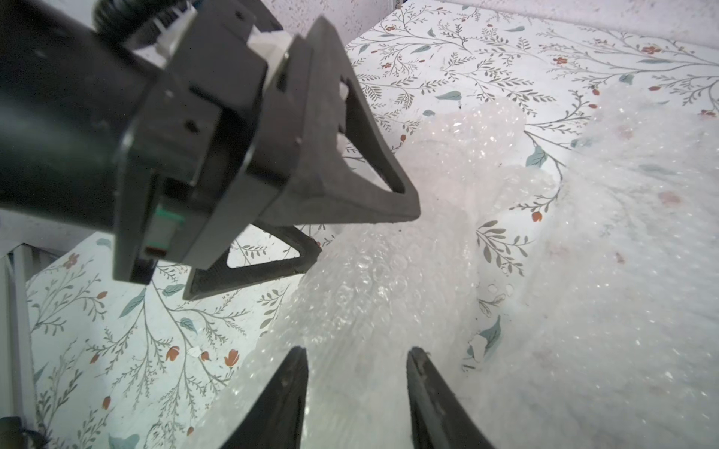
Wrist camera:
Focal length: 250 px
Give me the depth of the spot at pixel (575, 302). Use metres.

0.182

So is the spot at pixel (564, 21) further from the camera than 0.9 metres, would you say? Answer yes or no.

No.

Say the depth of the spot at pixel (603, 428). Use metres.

0.148

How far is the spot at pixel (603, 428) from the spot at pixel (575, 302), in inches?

2.7

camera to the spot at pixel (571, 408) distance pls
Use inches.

6.1

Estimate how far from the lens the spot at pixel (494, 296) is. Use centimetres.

19.4

